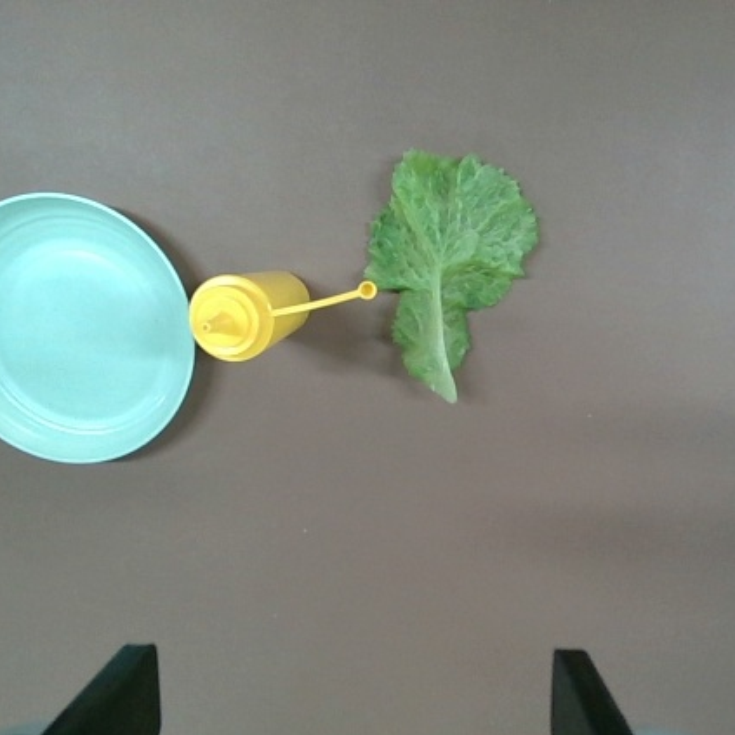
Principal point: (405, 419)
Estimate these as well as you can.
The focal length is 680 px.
> In cm, how far is the yellow squeeze bottle from the fingertips along x, y and z, given camera axes x right, y down, z forward? Positive values mean it lies in that axis's positive direction from the fingertips.
-7.4, -11.4, 19.4
> Where does the green lettuce leaf lie, in cm, relative to the point between the gripper's closed fingertips? Use camera axes x right, y down, z forward.
4.0, -17.6, 30.8
